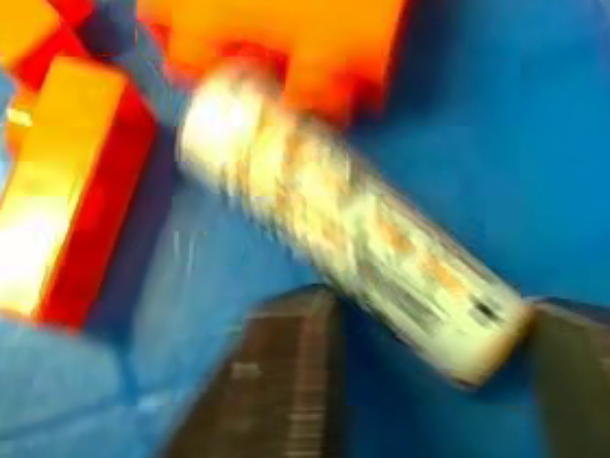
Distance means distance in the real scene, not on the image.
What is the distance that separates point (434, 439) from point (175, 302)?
3.6cm

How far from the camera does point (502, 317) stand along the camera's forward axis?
4.05 inches

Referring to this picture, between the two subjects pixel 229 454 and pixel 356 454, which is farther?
pixel 356 454

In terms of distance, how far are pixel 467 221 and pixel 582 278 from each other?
0.052ft

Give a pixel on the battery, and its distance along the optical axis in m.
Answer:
[349,225], 0.105 m

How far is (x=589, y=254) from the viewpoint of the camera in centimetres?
10.5

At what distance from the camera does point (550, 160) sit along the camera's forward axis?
4.24 inches

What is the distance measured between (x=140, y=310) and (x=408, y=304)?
33 mm

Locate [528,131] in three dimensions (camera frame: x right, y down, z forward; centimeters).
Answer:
(2.8, -1.2, 10.9)

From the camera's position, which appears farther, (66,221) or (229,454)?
(66,221)

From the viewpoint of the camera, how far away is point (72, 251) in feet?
0.322

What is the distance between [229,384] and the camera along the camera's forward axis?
0.089 m

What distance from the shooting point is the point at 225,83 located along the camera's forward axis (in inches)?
4.00

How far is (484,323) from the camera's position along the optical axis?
0.336 feet

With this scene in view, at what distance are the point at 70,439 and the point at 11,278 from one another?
0.022m

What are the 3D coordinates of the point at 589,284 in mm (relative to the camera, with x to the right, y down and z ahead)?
(35, 7, 104)

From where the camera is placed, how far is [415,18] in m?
0.114
